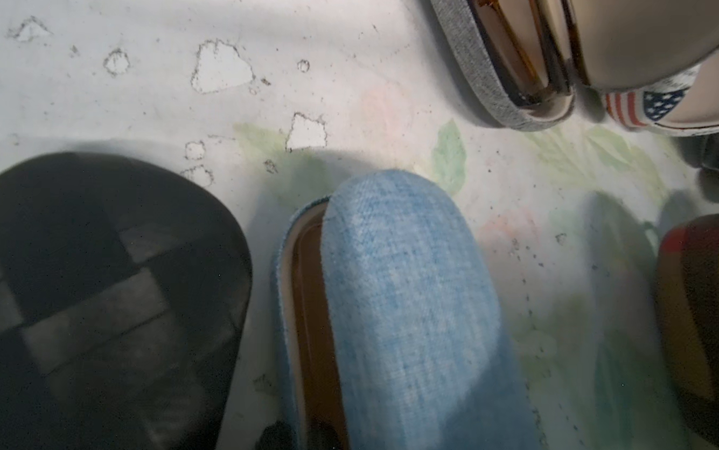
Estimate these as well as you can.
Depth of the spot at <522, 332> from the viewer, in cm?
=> Its depth is about 16.1 centimeters.
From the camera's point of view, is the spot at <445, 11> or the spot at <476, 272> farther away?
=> The spot at <445, 11> sits farther back.
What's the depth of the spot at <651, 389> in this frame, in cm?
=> Roughly 19.7 centimeters from the viewpoint.
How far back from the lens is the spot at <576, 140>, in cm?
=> The camera is 20.4 centimeters from the spot at <576, 140>.
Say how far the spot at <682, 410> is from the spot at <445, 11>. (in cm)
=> ~20.3 centimeters
